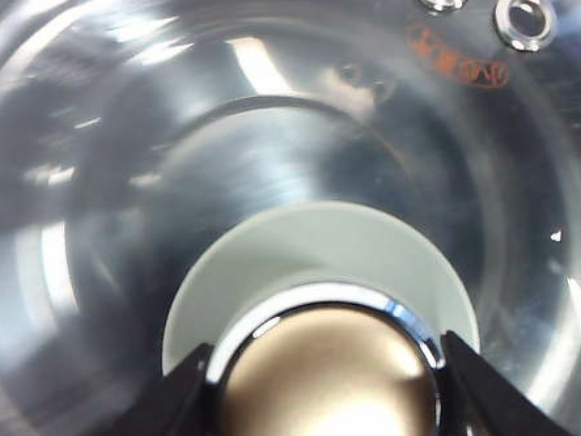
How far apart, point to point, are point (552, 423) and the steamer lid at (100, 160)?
18.4 cm
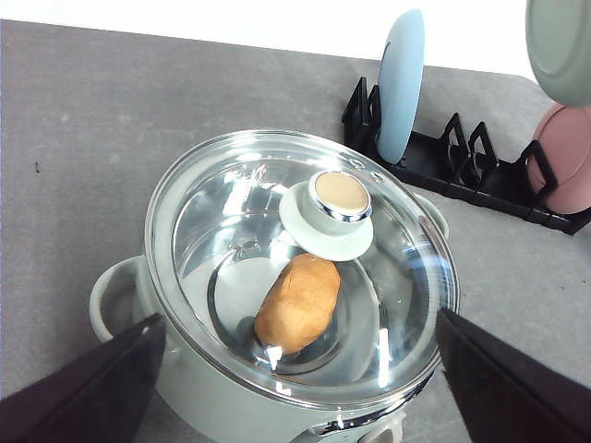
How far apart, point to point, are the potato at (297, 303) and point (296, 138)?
15.1 cm
